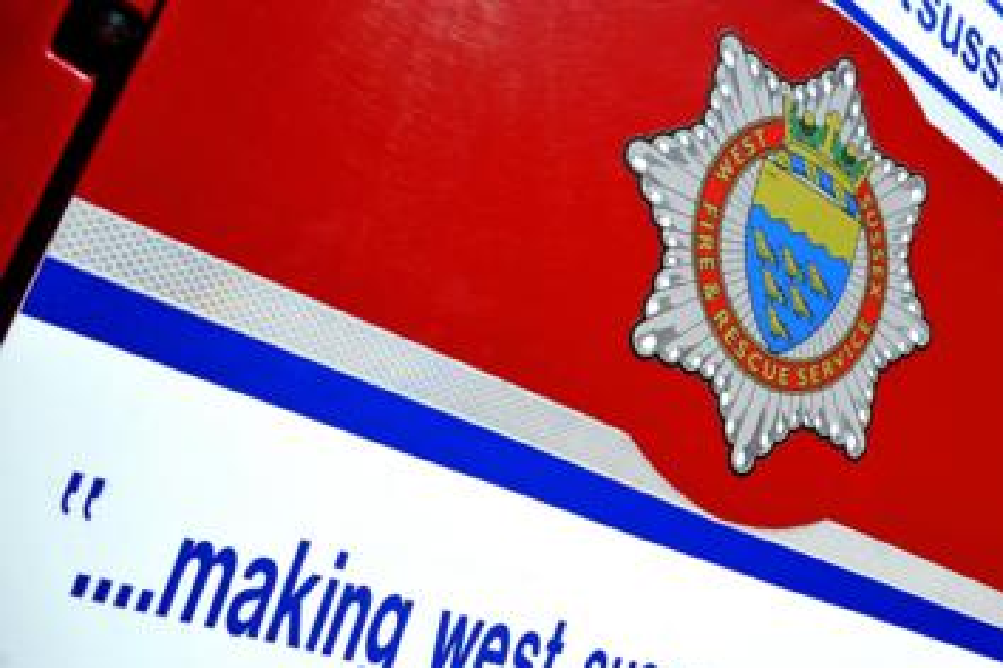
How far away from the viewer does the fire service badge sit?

About 4.8 ft.

